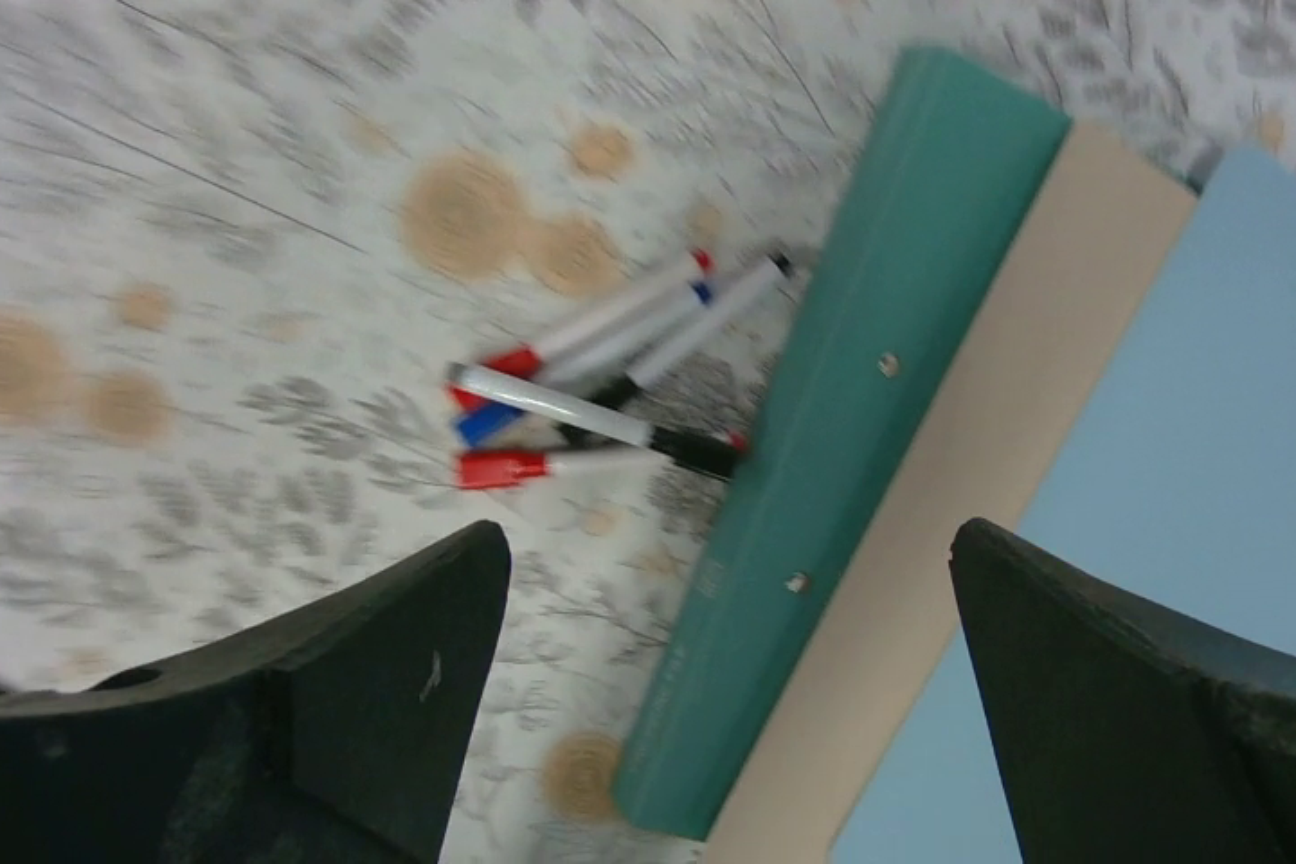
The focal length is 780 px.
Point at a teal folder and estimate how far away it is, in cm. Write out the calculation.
Position in the image: (965, 135)
Edges: (624, 813), (992, 75)
Apparent span = √((992 - 624)² + (813 - 75)²) = 825 px
Real span ≈ 30.5 cm
Depth = focal length · real span / apparent span = 780 · 30.5 / 825 = 28.8 cm
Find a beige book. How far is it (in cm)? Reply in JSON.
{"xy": [1109, 215], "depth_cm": 27.1}
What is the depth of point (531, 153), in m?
0.280
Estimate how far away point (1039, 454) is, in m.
0.278
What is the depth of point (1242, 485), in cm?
31.1
